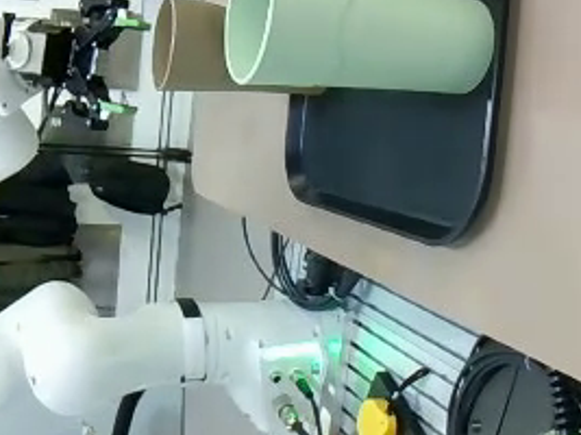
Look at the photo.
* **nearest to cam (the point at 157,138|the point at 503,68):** the point at 503,68
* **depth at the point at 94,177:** 4.06 m
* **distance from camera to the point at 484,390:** 0.71 m
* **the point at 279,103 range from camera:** 0.85 m
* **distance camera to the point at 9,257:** 3.95 m
